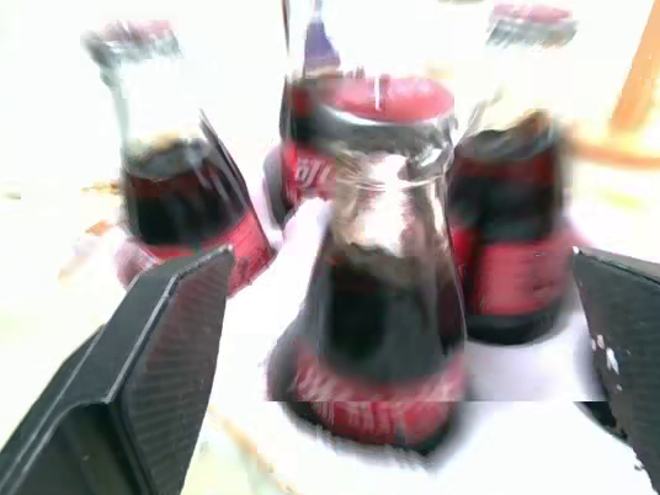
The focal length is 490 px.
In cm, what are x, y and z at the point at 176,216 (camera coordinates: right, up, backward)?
(-6.0, 1.2, -19.1)

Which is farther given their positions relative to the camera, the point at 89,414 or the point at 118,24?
the point at 118,24

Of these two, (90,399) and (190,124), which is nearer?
(90,399)

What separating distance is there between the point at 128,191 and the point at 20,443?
0.153 m

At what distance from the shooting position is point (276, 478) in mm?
138

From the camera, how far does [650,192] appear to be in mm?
386

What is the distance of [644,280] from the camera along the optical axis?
0.078 metres

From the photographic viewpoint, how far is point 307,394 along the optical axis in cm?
15.6

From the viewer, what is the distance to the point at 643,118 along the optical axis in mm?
453

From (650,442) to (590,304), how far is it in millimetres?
27

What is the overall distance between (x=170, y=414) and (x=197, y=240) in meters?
0.131

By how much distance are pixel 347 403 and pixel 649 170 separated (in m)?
0.385

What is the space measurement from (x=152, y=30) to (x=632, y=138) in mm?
432

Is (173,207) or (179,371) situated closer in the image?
(179,371)

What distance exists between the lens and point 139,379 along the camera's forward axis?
0.061 meters

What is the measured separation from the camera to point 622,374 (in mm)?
84

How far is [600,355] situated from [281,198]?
192mm

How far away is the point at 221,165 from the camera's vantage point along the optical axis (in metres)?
0.196

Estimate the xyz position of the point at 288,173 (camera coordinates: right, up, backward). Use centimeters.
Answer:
(-2.1, 3.8, -24.6)

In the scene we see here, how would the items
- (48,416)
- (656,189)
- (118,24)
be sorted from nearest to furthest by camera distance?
(48,416), (118,24), (656,189)

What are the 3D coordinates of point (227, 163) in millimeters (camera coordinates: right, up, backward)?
(-43, 35, -201)

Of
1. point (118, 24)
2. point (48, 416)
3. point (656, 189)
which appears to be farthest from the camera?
point (656, 189)

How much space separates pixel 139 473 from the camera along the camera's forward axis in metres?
0.063
